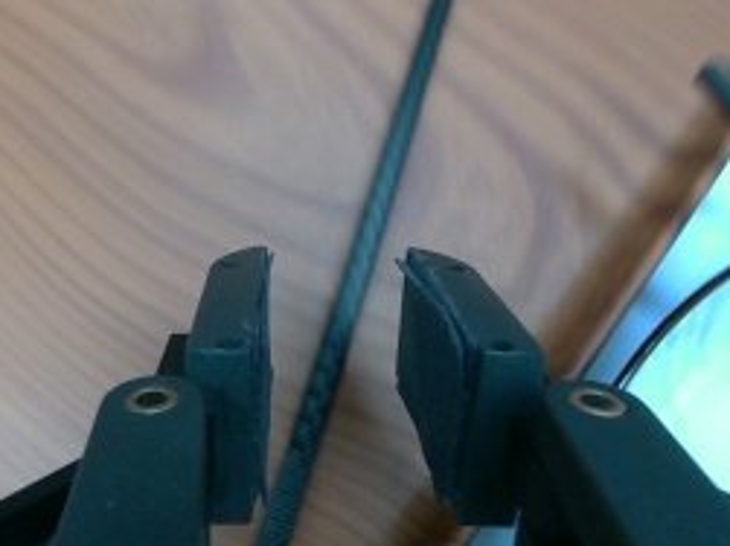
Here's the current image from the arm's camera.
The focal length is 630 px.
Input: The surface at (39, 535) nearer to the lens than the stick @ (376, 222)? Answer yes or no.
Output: yes
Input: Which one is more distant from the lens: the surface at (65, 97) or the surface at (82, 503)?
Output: the surface at (65, 97)
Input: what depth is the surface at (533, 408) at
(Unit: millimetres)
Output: 77 mm
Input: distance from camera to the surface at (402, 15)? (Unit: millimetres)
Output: 151 mm
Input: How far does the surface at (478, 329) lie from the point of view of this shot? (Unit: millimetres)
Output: 80 mm
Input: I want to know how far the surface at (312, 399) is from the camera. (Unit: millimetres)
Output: 121 mm
